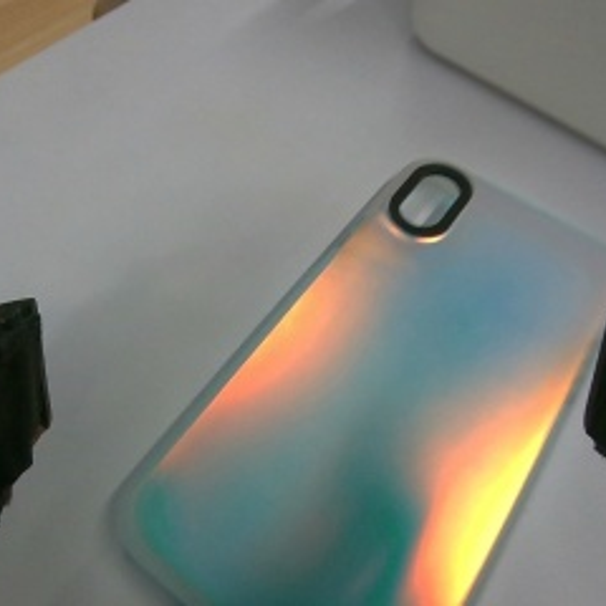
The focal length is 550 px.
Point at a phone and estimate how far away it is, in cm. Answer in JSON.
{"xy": [321, 491], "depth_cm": 13.2}
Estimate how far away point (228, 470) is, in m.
0.133
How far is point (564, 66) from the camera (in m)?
0.179
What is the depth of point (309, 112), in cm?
19.6
